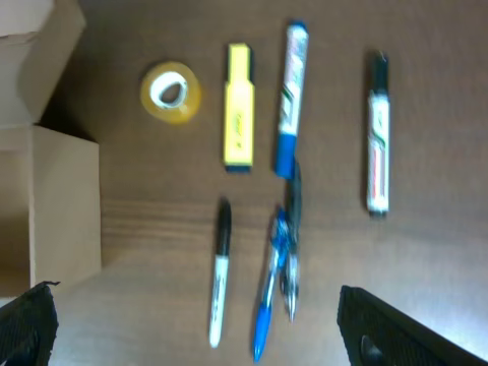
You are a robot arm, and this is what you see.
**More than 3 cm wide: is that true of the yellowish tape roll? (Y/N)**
Y

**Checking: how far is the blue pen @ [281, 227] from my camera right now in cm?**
The depth at the blue pen @ [281, 227] is 30.0 cm.

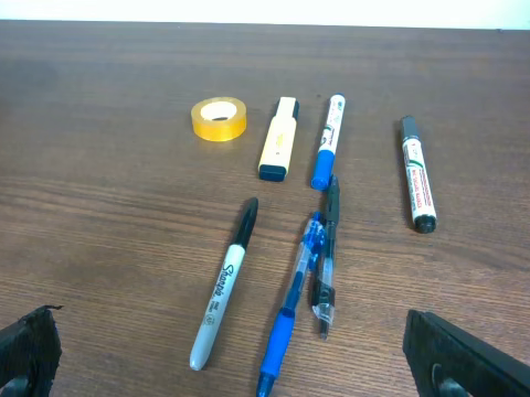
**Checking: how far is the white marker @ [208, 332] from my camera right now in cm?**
The depth at the white marker @ [208, 332] is 21.9 cm.

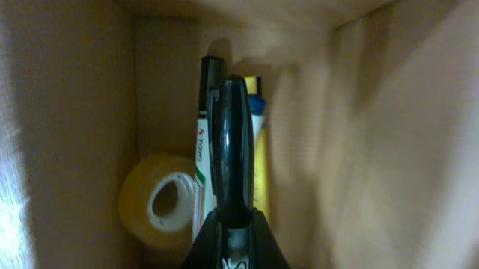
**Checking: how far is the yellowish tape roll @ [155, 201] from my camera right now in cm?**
The depth at the yellowish tape roll @ [155, 201] is 14.8 cm.

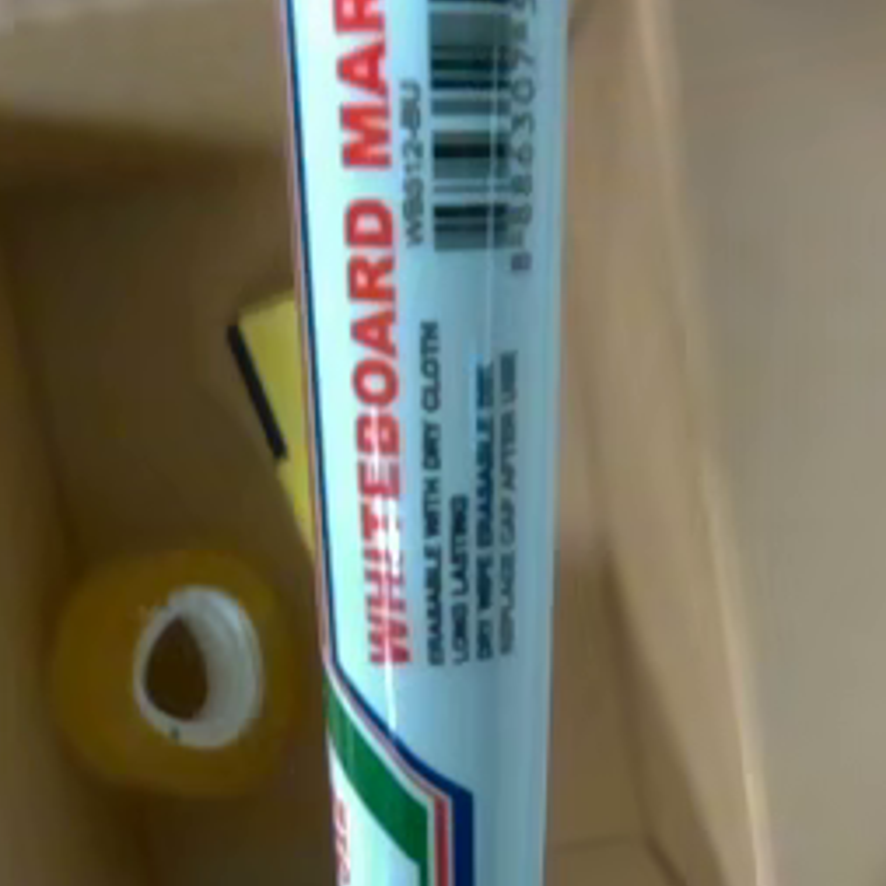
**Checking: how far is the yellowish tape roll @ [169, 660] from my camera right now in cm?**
The depth at the yellowish tape roll @ [169, 660] is 26.3 cm.

